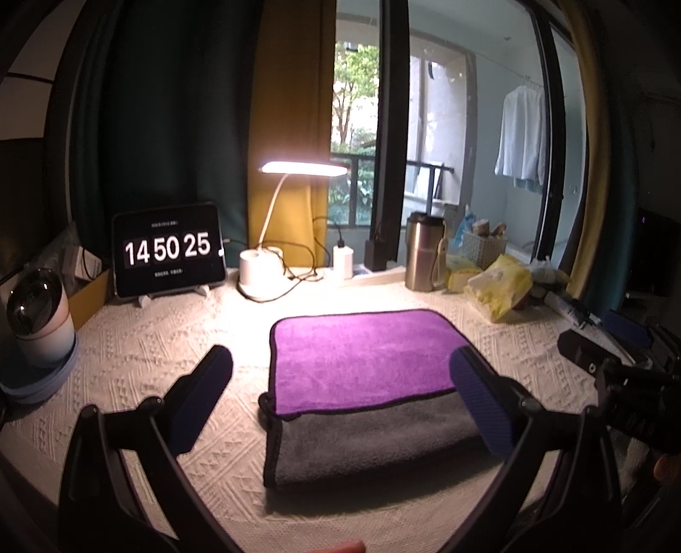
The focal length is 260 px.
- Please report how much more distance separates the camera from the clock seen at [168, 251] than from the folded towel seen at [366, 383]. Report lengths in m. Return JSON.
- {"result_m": 0.156}
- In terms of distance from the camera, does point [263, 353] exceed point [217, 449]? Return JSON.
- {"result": true}
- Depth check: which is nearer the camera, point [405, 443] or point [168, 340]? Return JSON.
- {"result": "point [405, 443]"}
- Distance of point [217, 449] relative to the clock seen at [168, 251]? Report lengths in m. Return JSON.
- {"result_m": 0.410}
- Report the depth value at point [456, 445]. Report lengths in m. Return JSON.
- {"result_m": 0.186}
